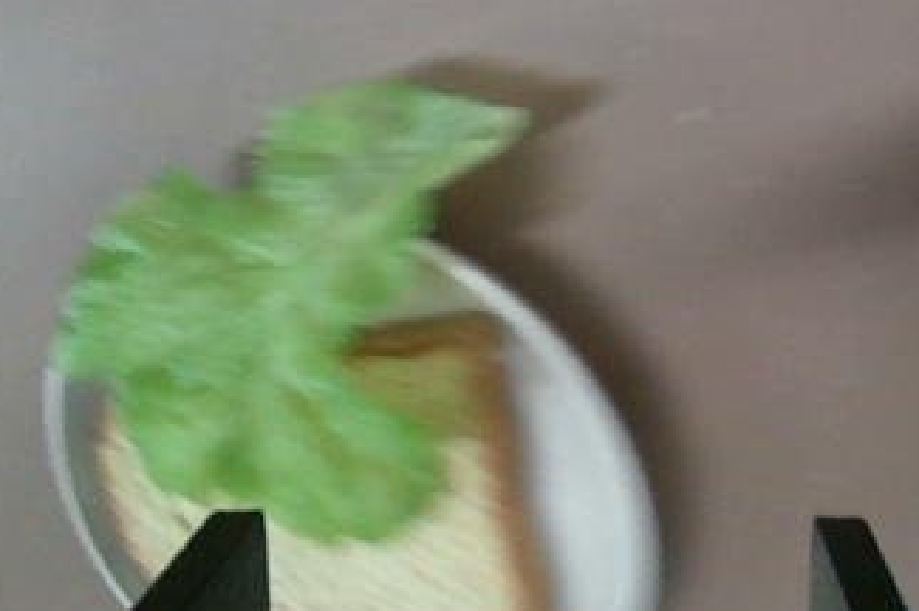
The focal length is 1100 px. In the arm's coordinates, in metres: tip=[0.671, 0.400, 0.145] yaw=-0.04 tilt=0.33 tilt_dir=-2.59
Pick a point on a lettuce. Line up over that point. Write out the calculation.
Lettuce: pixel (261, 309)
Where the gripper would land: (721, 221)
Gap right in the picture ≈ -0.113 m
Gap up in the picture ≈ -0.018 m
Picture right, in the arm's axes = (cos(yaw), sin(yaw)) = (cos(-0.04), sin(-0.04)) = (0.999, -0.040)
Picture up, in the arm's axes = (-sin(yaw), cos(yaw)) = (0.040, 0.999)
Move = gap right × picture right + gap up × picture up = -0.113 × (0.999, -0.040) + (-0.018) × (0.040, 0.999) = (-0.114, -0.013) m
Target = tip + move = (0.671, 0.400) + (-0.114, -0.013) = (0.557, 0.387) m
Length of the move = √((-0.114)² + (-0.013)²) = 0.115 m
Lined up already (within 0.02 m)? 0.115 ≥ 0.02, so no
